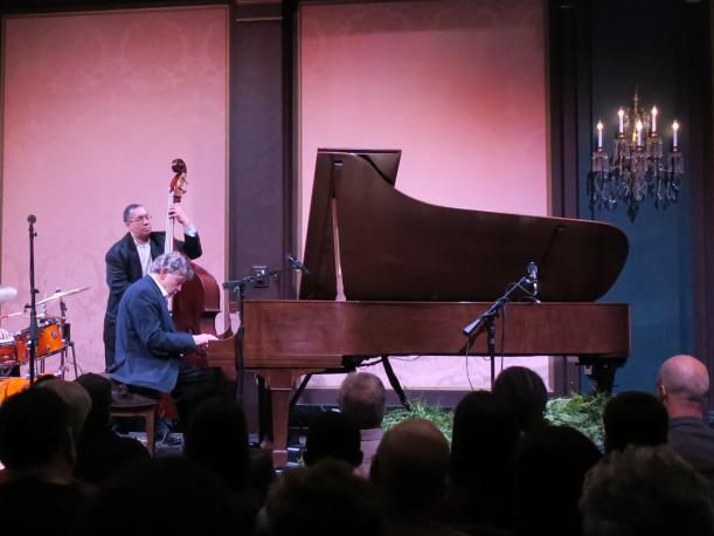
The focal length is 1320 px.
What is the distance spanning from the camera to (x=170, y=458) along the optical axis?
1.66 metres

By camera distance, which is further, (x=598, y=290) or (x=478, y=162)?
(x=478, y=162)

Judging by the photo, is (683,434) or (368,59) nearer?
(683,434)

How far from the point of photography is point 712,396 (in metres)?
8.70

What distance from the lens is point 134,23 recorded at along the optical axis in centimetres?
926

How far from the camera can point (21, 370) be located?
8291 mm

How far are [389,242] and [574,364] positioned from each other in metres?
2.31

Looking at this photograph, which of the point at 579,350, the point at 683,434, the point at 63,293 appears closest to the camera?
the point at 683,434

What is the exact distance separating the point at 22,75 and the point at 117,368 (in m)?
3.24

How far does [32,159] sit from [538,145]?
355cm

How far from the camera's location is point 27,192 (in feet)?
30.4

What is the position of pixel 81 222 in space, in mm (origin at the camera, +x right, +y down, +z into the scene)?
(-1957, -317, 9217)

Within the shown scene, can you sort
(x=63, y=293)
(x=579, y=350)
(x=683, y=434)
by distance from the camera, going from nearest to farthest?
(x=683, y=434), (x=579, y=350), (x=63, y=293)

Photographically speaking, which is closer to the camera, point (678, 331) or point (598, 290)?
point (598, 290)

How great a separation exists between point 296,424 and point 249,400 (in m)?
0.37

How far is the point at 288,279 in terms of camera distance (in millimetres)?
8937

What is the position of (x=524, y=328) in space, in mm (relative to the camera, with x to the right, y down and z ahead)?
(836, 301, 6782)

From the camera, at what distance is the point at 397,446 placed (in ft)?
9.10

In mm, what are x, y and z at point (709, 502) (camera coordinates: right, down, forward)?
(495, 329, 1932)

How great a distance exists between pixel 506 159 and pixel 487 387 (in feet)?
5.00

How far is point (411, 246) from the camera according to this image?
6998 millimetres

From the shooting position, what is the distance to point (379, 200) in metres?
6.89

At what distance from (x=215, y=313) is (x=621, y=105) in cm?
290
